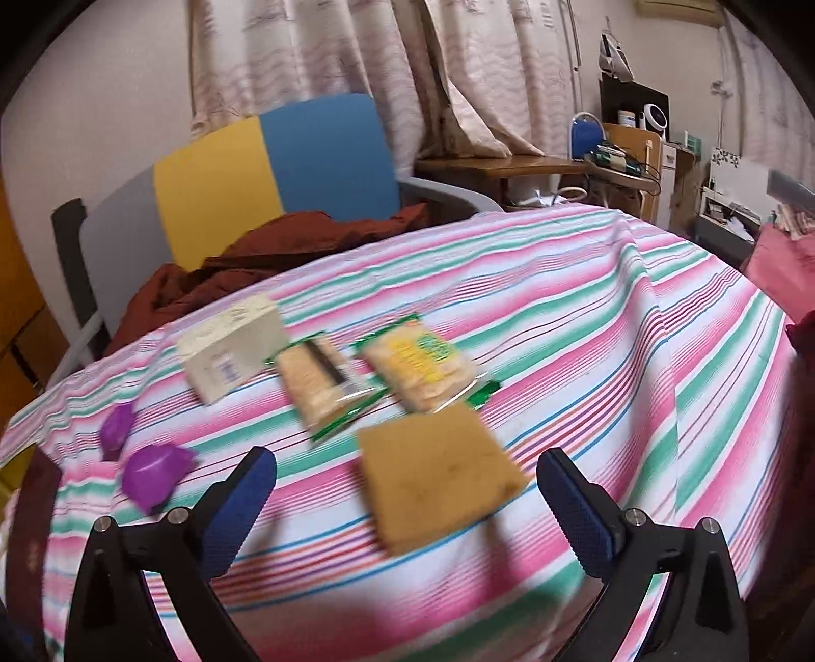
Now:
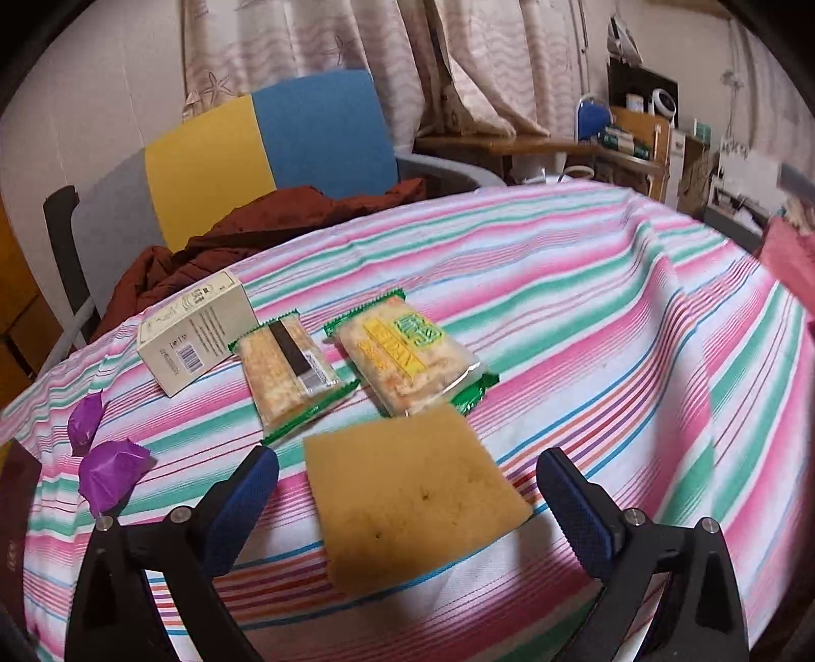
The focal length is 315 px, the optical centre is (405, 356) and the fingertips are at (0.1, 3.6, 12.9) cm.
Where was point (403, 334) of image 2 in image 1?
[421, 351]
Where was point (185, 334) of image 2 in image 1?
[226, 349]
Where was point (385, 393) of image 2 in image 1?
[411, 398]
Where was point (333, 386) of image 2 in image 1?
[367, 393]
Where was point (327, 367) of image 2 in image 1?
[360, 378]
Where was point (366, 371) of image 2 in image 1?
[393, 381]
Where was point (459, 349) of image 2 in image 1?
[468, 362]
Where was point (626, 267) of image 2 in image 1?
[611, 287]
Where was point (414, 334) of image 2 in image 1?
[431, 351]
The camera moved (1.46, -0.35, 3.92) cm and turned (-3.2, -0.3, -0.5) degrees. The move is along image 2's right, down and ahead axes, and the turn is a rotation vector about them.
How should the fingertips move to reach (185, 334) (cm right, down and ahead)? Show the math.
In image 1: (226, 349)
Lens distortion: too large to triangulate
Depth by eye ~ 18.3 cm
Right of the camera ~ -15.6 cm
Down from the camera ~ -1.6 cm
Offset = (right, down, depth) - fingertips = (-15.6, -1.6, 18.3) - (0.1, 3.6, 12.9) = (-15.7, -5.2, 5.4) cm
Is that point where the fingertips would close? no
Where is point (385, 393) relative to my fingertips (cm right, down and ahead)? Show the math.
In image 1: (411, 398)
Lens distortion: small
Corrected for the turn = (411, 398) rotated by (3.2, 0.3, 0.5) degrees = (412, 380)
Parallax in x = 412 - 385 = 27 px
Pixels from centre = 412 - 405 = 7 px
Depth = (focal length * move right - pixels from centre * move ahead) / parallax = (315 * 1.46 - 7 * 3.92) / 27 = (459.9 - 27.44) / 27 = 432.46 / 27 = 16.0 cm
Right of the camera = (x - centre x) * depth / focal length = (385 - 405) * 16.0 / 315 = -1.0 cm
Down from the camera = (y - centre y) * depth / focal length = (393 - 356) * 16.0 / 315 = 1.9 cm
Offset = (right, down, depth) - fingertips = (-1.0, 1.9, 16.0) - (0.1, 3.6, 12.9) = (-1.1, -1.7, 3.1) cm
Is that point where the fingertips would close? no
